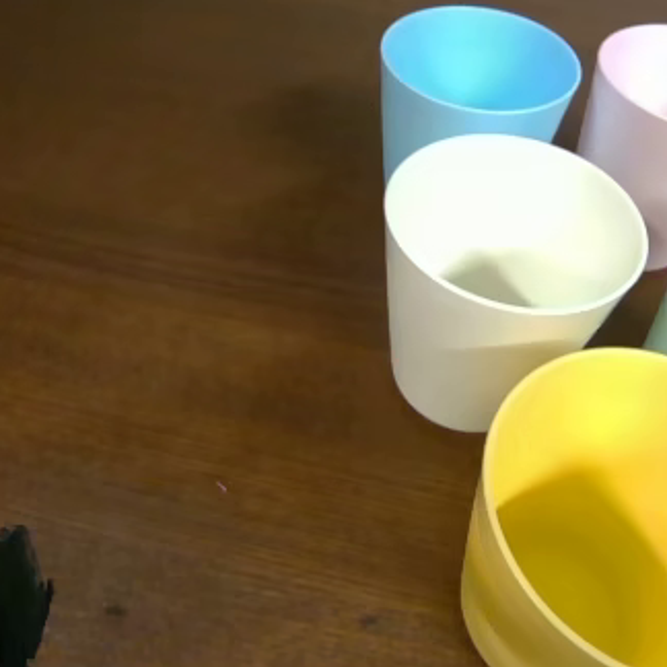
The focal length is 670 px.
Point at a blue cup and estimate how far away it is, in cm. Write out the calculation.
Pixel: (478, 66)
Opposite edges: (384, 98), (575, 54)
Span in pixels = √((575 − 384)² + (98 − 54)²) = 196 px
True span ≈ 7.7 cm
Depth = focal length × true span / span in pixels = 670 × 7.7 / 196 = 26.3 cm
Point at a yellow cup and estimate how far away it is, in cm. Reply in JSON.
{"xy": [635, 447], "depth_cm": 18.4}
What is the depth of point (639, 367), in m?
0.166
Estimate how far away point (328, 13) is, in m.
0.443
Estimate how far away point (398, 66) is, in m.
0.264
